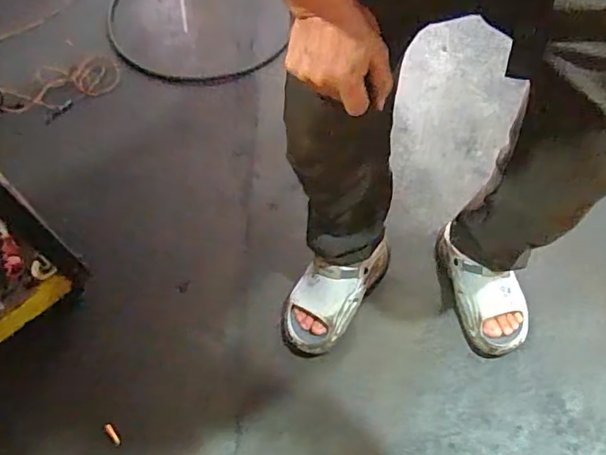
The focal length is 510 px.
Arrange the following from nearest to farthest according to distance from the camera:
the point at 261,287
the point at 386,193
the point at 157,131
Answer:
1. the point at 386,193
2. the point at 261,287
3. the point at 157,131

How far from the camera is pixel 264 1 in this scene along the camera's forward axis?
5.193 feet

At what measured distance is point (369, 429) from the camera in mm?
898

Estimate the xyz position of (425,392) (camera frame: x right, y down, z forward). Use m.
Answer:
(0.231, 0.309, 0.913)

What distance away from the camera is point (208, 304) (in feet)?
3.626

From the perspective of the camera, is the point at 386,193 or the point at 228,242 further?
the point at 228,242

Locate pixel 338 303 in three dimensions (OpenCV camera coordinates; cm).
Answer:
(7.0, 14.4, 94.1)

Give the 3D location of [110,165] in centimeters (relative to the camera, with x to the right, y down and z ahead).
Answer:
(-46.5, -14.6, 130.4)

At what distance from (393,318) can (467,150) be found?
1.613 feet

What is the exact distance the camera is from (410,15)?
575mm

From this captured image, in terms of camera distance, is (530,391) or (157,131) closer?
(530,391)

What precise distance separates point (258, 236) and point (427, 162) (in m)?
0.446

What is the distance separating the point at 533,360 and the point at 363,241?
16.28 inches

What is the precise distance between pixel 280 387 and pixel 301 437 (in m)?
0.104

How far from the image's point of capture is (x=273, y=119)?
1300mm

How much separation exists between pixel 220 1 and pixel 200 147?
1.921 ft

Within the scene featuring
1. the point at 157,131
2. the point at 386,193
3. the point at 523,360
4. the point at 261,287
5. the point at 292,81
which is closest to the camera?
the point at 292,81

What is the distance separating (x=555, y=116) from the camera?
59.8cm

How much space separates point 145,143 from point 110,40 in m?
0.397

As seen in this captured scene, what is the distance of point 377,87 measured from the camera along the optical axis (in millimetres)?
569

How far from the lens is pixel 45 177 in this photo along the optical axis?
50.14 inches

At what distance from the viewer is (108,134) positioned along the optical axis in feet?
4.432

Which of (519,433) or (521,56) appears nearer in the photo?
(521,56)
